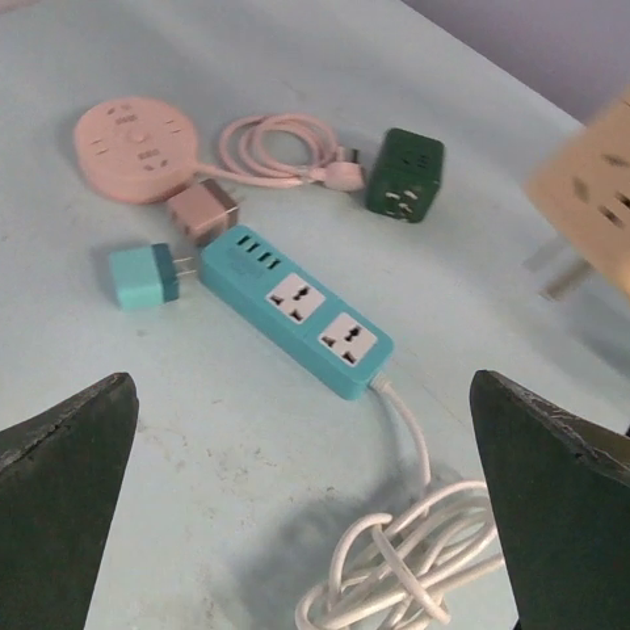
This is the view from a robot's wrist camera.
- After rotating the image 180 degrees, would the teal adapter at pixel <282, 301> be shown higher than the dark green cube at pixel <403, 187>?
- Yes.
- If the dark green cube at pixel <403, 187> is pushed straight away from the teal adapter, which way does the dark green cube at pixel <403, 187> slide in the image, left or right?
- Right.
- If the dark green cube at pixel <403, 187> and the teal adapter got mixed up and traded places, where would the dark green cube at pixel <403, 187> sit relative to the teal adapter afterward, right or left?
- Left.
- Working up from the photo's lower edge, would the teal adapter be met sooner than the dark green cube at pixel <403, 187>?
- Yes.
